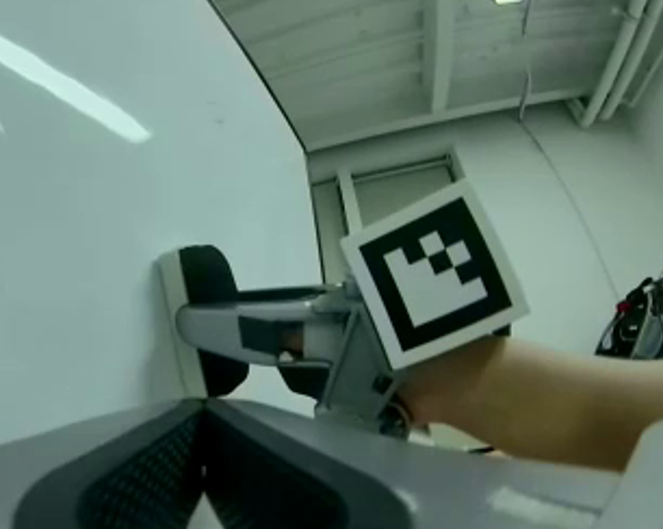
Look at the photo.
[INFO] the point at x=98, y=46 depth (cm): 16
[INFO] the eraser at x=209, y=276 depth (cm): 22
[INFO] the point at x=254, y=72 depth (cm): 54
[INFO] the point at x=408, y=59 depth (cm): 184
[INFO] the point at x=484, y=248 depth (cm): 15
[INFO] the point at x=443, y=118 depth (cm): 210
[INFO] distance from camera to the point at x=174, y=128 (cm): 25
